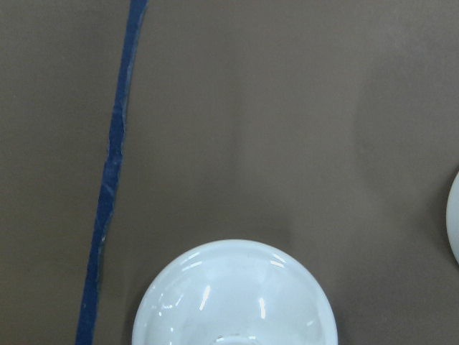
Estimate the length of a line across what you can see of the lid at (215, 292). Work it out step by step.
Physical span ≈ 9.6 cm
Opposite edges: (145, 292), (323, 292)
Span in the image = 323 - 145 = 178 px
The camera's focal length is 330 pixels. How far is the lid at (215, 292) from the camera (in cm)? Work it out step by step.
Distance = focal length * physical span / span in the image = 330 * 9.6 / 178 = 17.8 cm
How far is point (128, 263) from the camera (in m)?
0.19
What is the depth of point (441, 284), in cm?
19.0
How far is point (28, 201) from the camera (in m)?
0.19
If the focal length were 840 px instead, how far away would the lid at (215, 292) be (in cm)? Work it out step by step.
Distance = focal length * physical span / span in the image = 840 * 9.6 / 178 = 45.3 cm
